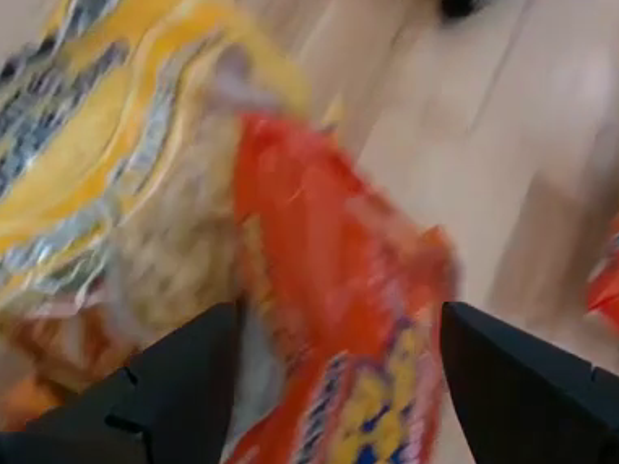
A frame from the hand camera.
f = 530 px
**Question:** Distance from camera: which is greater, the red packet at <333, 343> or the point at <610, 346>?
Options: the point at <610, 346> | the red packet at <333, 343>
**Answer:** the point at <610, 346>

**Question:** What's the distance to the point at <203, 292> from the camera position?
Options: 7.5 cm | 29.2 cm | 14.8 cm
**Answer:** 14.8 cm

**Question:** The point at <324, 101> is how far from the camera?
Options: 21.8 cm | 6.5 cm | 11.9 cm | 3.5 cm
**Answer:** 21.8 cm

**Question:** So how far away from us is the point at <18, 169> in this picture?
Options: 25.2 cm | 13.5 cm
**Answer:** 13.5 cm

**Question:** Depth of the point at <283, 226> from the viewer?
Options: 6.3 cm | 28.5 cm | 2.9 cm | 13.3 cm
**Answer:** 13.3 cm

**Question:** Tell me which of the point at <606, 421> and the point at <34, 184> sits nearer to the lens.
Options: the point at <34, 184> | the point at <606, 421>
**Answer:** the point at <606, 421>

